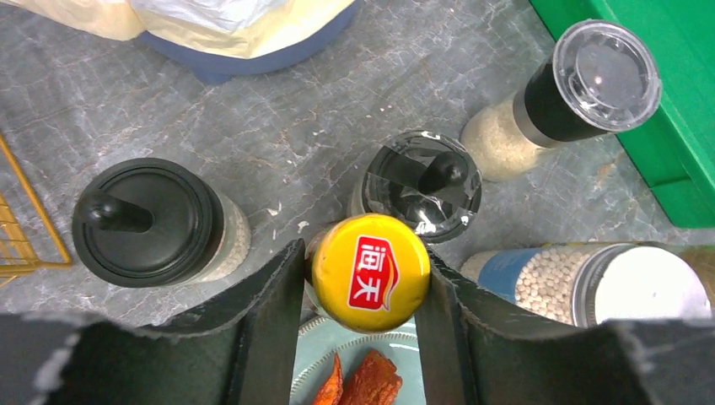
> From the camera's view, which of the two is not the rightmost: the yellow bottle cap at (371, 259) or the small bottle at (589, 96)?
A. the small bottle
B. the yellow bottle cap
B.
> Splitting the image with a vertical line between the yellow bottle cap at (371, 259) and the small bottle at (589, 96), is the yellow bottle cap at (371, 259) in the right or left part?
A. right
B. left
B.
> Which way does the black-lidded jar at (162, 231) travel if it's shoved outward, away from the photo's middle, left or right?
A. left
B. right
A.
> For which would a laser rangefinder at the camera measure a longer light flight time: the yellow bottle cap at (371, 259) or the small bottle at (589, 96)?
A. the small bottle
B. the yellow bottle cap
A.
